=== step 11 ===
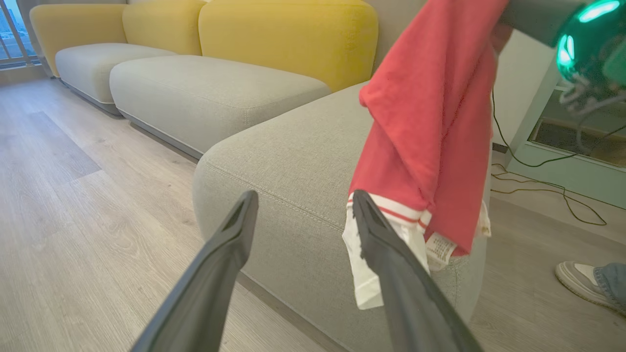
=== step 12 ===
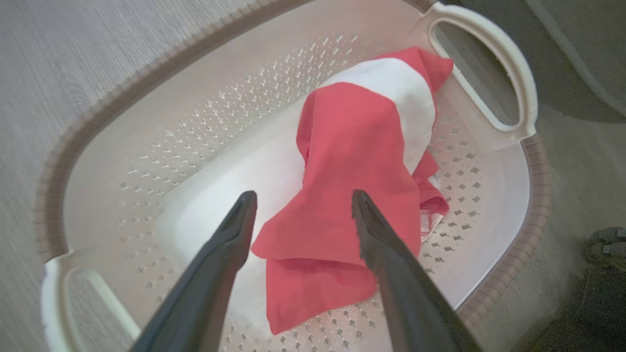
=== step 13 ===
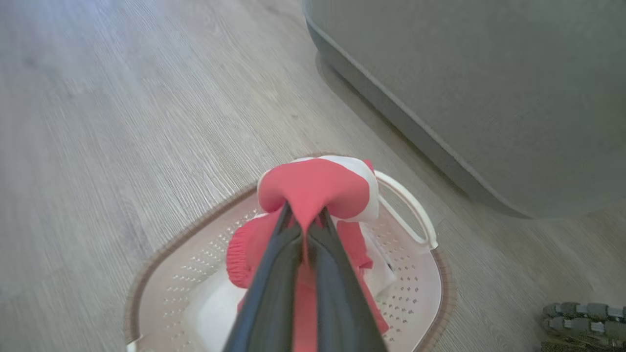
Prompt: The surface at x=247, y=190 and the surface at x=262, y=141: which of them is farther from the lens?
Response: The surface at x=262, y=141, I'd say.

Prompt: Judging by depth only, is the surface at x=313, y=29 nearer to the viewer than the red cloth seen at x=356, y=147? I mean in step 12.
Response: No.

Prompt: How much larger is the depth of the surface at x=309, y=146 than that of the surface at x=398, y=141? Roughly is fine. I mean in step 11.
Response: Around 32 centimeters, I think.

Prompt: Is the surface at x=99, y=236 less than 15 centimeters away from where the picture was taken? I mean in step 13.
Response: No.

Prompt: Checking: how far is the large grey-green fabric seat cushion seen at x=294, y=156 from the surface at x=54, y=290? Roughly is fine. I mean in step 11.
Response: Just about 71 centimeters.

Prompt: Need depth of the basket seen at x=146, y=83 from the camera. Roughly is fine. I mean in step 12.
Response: Close to 14 centimeters.

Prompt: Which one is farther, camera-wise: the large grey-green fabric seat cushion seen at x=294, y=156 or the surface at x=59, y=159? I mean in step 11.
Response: The surface at x=59, y=159 sits farther back.

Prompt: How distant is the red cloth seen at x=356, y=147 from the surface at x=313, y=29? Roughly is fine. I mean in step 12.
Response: The distance is about 11 centimeters.

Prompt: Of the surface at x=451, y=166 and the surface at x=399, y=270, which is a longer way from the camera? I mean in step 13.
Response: The surface at x=451, y=166 is deeper.

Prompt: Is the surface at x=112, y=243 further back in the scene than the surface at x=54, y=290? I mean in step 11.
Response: Yes.

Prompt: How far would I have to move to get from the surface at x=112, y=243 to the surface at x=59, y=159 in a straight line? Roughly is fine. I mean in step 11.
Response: About 74 centimeters, straight-line.

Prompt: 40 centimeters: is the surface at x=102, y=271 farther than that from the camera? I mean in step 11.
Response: Yes.

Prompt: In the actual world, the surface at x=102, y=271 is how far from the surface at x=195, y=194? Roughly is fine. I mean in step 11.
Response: approx 38 centimeters

